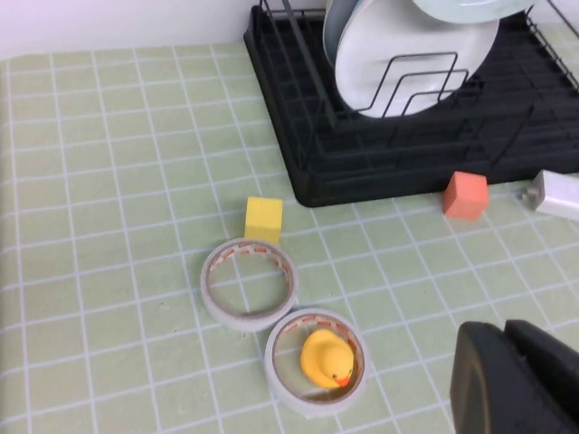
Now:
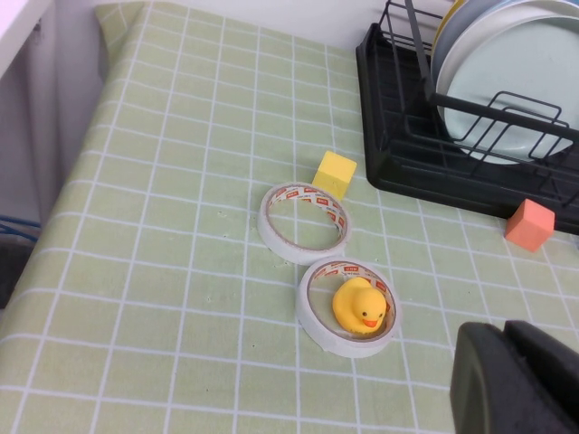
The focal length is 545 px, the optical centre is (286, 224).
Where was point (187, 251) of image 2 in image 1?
[143, 365]
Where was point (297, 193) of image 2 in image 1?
[233, 251]
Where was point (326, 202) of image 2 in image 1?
[264, 250]
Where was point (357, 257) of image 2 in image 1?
[311, 298]
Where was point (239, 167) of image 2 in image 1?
[165, 240]
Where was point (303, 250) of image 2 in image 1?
[257, 320]
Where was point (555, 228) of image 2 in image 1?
[489, 186]
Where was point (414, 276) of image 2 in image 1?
[370, 296]
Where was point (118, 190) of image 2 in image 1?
[50, 322]
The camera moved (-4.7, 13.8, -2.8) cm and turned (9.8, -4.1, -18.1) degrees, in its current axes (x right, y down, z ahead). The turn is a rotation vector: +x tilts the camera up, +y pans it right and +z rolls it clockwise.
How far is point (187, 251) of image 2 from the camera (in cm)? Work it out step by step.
Same point in image 1: (143, 365)
Lens distortion: small
Without the rotation = (143, 365) rotated by (-9.8, 4.1, 18.1) degrees = (124, 416)
Shift in y = 416 - 251 = 165 px
Pixels from centre = 416 - 224 = 192 px
Depth = (focal length * move down - pixels from centre * move ahead) / shift = (545 * 13.8 - 192 * (-2.8)) / 165 = (7521 - (-537.6)) / 165 = 8058.6 / 165 = 48.8 cm
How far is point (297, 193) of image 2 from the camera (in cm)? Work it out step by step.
Same point in image 1: (233, 251)
Lens distortion: small
Without the rotation = (233, 251) rotated by (-9.8, 4.1, 18.1) degrees = (250, 332)
Shift in y = 332 - 193 = 139 px
Pixels from centre = 332 - 224 = 108 px
Depth = (focal length * move down - pixels from centre * move ahead) / shift = (545 * 13.8 - 108 * (-2.8)) / 139 = (7521 - (-302.4)) / 139 = 7823.4 / 139 = 56.3 cm
